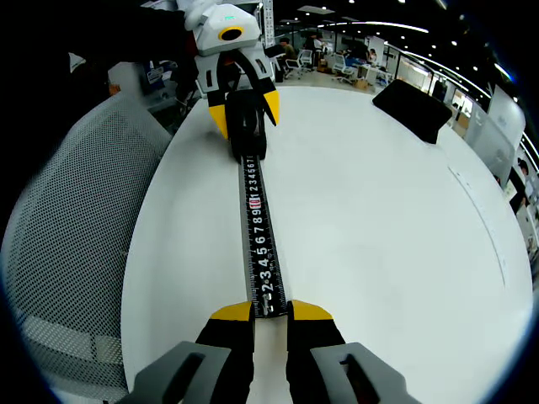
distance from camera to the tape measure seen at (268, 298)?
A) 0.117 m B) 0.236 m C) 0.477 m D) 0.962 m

A) 0.117 m

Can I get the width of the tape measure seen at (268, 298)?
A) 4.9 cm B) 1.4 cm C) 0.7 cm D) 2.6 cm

D) 2.6 cm

